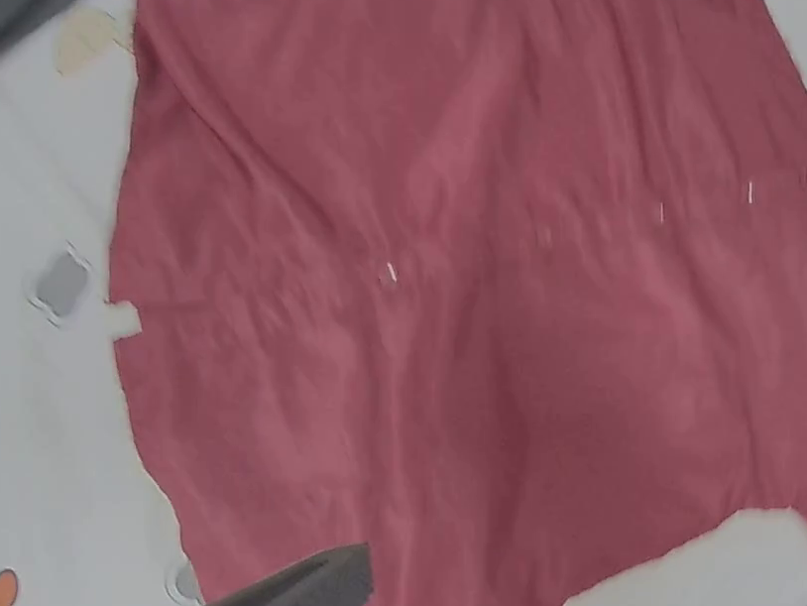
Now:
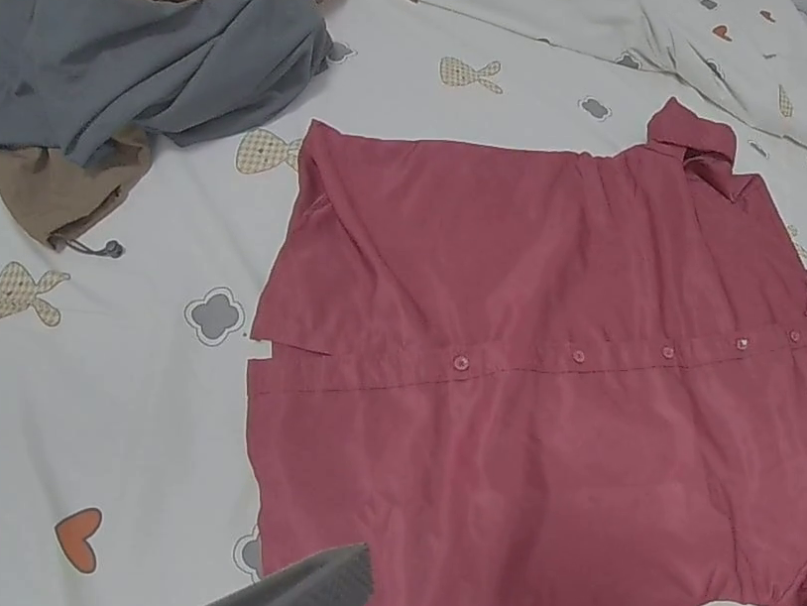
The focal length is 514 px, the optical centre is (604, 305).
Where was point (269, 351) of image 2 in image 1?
[134, 319]
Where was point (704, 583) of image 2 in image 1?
[721, 499]
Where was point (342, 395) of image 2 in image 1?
[237, 357]
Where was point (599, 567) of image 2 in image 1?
[601, 505]
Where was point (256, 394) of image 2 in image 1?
[131, 383]
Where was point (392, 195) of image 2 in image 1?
[258, 54]
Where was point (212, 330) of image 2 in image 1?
[62, 305]
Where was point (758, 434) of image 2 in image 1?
[772, 306]
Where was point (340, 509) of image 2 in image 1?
[271, 508]
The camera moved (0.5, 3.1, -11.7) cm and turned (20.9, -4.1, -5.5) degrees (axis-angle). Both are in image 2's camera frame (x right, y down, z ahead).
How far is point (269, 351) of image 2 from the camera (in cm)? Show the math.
Match in image 1: (134, 319)
Lens distortion: too large to triangulate
Depth ≈ 34.8 cm
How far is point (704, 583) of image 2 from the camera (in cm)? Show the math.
Match in image 1: (721, 499)
Lens distortion: too large to triangulate
Depth ≈ 38.4 cm
